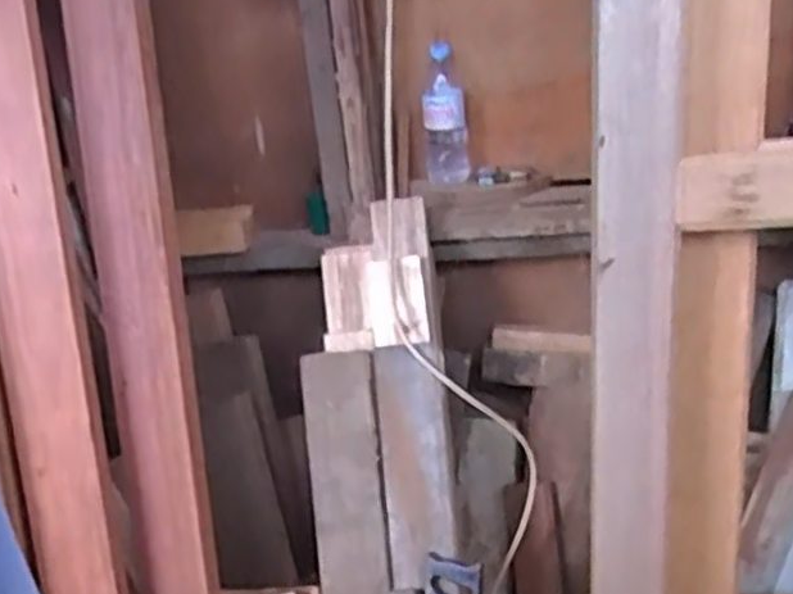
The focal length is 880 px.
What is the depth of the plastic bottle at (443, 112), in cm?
151.2
